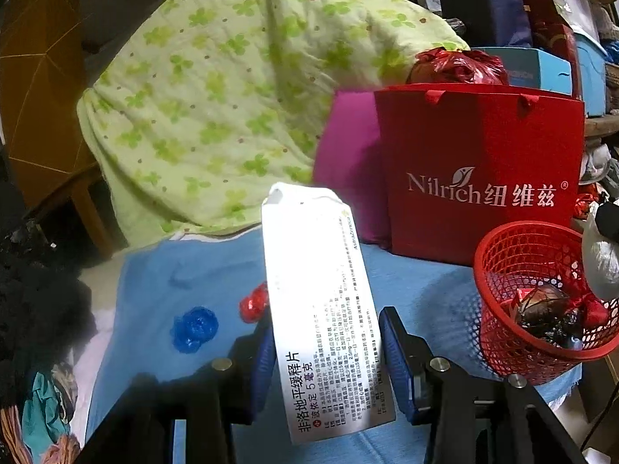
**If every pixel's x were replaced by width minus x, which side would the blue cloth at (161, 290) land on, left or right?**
right

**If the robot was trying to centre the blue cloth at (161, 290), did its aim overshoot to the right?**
yes

